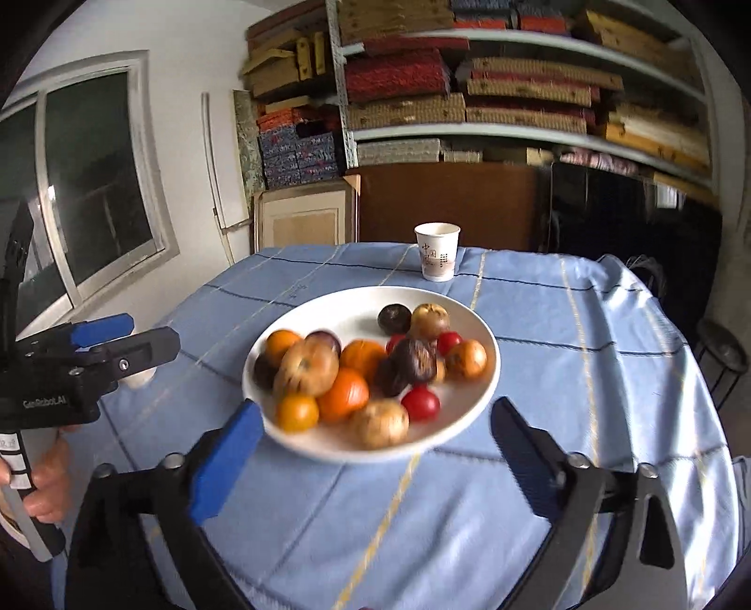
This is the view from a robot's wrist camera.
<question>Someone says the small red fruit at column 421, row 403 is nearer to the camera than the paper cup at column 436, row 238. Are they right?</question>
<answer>Yes.</answer>
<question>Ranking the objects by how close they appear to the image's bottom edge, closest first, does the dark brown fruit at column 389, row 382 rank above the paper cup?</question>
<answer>Yes.</answer>
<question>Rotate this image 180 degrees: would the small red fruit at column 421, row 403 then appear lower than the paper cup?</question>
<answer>No.</answer>
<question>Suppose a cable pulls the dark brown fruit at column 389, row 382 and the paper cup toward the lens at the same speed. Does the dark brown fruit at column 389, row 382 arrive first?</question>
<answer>Yes.</answer>
